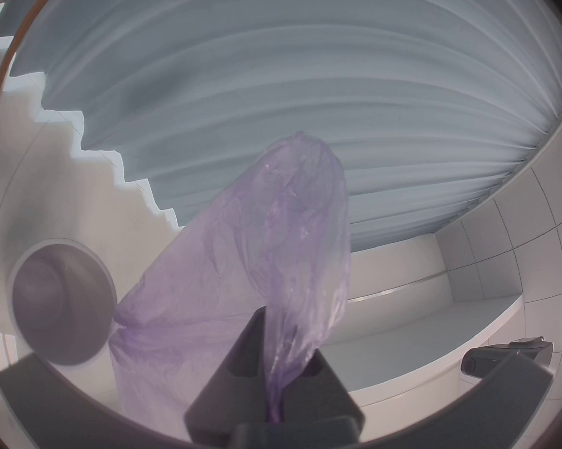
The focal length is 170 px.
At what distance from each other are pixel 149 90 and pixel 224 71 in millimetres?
205

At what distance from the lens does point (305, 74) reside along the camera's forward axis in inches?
12.04

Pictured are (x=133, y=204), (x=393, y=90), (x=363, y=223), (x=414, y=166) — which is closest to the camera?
(x=393, y=90)

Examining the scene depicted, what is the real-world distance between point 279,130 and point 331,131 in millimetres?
163

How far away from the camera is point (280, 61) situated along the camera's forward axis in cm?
28.6

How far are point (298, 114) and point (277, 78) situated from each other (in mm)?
185

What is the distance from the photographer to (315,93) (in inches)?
16.46

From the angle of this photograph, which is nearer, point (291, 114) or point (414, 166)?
point (291, 114)

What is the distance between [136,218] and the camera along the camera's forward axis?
0.587 m

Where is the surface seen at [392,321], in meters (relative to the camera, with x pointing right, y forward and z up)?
(1.482, 1.903, -1.281)

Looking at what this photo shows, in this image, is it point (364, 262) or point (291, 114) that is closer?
point (291, 114)

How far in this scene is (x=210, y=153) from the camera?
1.654ft

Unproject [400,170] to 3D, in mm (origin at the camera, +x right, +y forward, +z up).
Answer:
(574, 725, 254)

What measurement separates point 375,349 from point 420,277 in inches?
43.59

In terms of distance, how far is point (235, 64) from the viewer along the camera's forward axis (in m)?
0.286

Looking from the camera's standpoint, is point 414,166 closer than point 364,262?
Yes

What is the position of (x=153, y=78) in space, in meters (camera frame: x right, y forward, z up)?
(-0.313, 0.281, 0.365)

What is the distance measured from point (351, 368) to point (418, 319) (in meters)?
1.150

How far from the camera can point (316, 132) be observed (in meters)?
0.500

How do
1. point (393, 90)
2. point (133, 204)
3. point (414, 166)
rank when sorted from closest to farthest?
point (393, 90) < point (133, 204) < point (414, 166)

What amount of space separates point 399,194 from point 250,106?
954 mm

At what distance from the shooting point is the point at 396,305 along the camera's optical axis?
1.938 meters

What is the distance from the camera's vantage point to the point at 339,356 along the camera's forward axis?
1.745 meters
